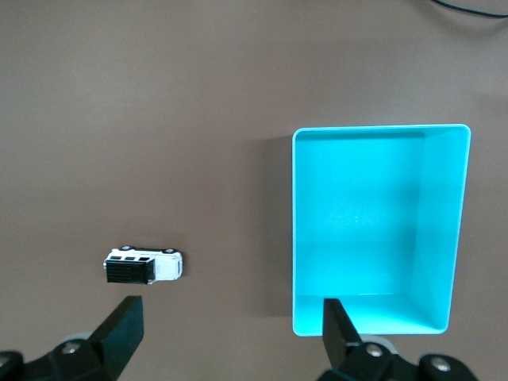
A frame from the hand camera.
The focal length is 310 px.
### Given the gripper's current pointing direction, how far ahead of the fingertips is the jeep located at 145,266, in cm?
34.0 cm

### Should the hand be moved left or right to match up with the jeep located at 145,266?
left

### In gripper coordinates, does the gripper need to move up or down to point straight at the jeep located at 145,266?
down

